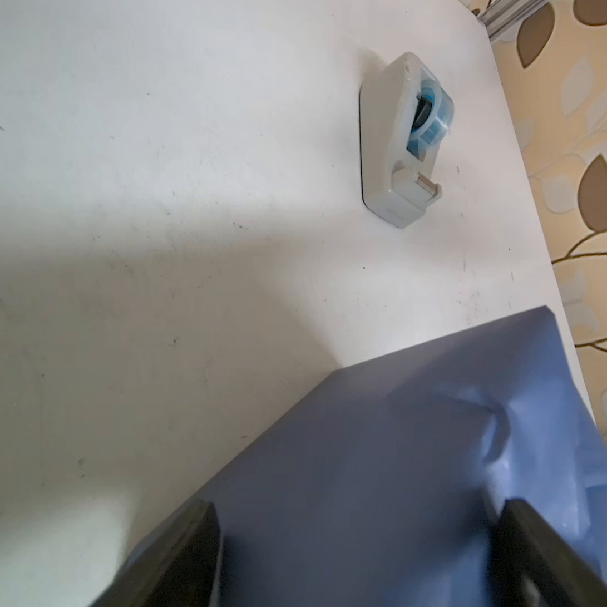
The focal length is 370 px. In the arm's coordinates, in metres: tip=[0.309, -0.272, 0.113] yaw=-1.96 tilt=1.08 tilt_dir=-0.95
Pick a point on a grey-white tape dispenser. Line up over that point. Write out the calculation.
Grey-white tape dispenser: pixel (404, 143)
Where the gripper would land: (359, 518)
Offset right in the picture ~ 0.103 m
Offset up in the picture ~ 0.221 m
Picture right, in the arm's axes = (cos(yaw), sin(yaw)) = (cos(-1.96), sin(-1.96)) = (-0.379, -0.925)
Picture up, in the arm's axes = (-sin(yaw), cos(yaw)) = (0.925, -0.379)
Move = offset right * picture right + offset up * picture up = 0.103 * (-0.379, -0.925) + 0.221 * (0.925, -0.379) = (0.165, -0.179) m
Goal = tip + move = (0.309, -0.272) + (0.165, -0.179) = (0.474, -0.451) m
Distance to move = sqrt(0.165**2 + (-0.179)**2) = 0.243 m
Lined up before the move (within 0.02 m)? 0.243 >= 0.02, so no
